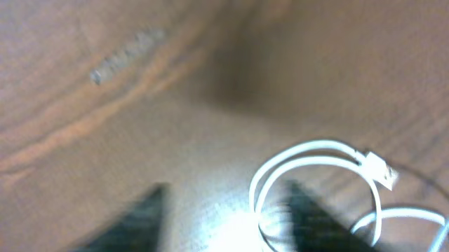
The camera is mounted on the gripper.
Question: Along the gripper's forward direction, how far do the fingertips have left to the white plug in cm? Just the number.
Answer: 6.8

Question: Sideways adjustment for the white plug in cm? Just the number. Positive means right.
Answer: +12.2

